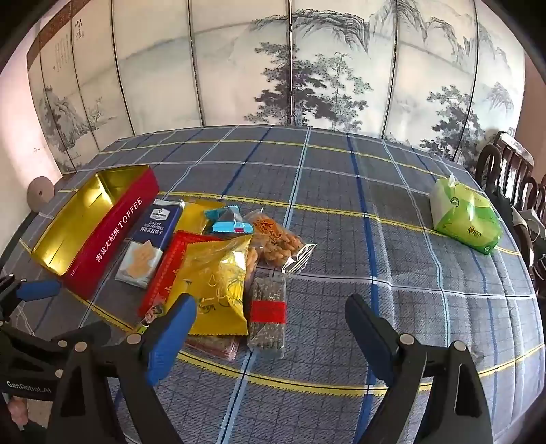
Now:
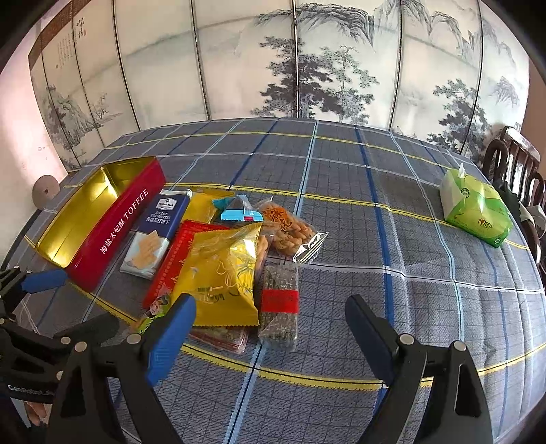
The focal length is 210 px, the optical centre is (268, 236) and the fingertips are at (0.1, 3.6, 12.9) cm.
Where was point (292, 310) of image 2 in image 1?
[279, 320]
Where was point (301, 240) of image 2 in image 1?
[289, 252]
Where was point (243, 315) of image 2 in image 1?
[232, 325]
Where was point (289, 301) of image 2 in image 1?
[276, 312]
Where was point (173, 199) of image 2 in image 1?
[166, 209]
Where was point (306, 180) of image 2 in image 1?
[297, 191]
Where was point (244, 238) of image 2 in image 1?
[234, 250]
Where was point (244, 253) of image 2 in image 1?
[234, 265]
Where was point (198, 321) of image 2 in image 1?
[193, 329]
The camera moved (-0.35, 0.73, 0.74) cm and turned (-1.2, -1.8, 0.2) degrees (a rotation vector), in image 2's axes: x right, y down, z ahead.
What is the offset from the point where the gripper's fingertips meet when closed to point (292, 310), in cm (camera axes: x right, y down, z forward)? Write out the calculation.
Same point in image 1: (279, 320)
Lens distortion: small
Corrected for the turn = (279, 320) rotated by (1.2, 1.8, -0.2) degrees = (286, 315)
Parallax in x = 286 - 292 = -6 px, too small to triangulate
Estimated depth ≈ 13.7 cm
Right of the camera ≈ 1.6 cm
Down from the camera ≈ 5.1 cm
From the fingertips = (right, down, depth) - fingertips = (1.6, 5.1, 13.7) - (0.1, 3.6, 12.9) = (1.5, 1.5, 0.8) cm
Between the fingers? maybe
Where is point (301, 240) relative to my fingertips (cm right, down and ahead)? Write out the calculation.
Same point in image 1: (289, 252)
Lens distortion: small
Corrected for the turn = (289, 252) rotated by (1.2, 1.8, -0.2) degrees = (296, 248)
Parallax in y = 248 - 240 = 8 px, too small to triangulate
Estimated depth ≈ 20.1 cm
Right of the camera = (x - centre x) * depth / focal length = (301 - 268) * 20.1 / 210 = 3.2 cm
Down from the camera = (y - centre y) * depth / focal length = (240 - 236) * 20.1 / 210 = 0.4 cm
From the fingertips = (right, down, depth) - fingertips = (3.2, 0.4, 20.1) - (0.1, 3.6, 12.9) = (3.1, -3.2, 7.2) cm
Between the fingers? no
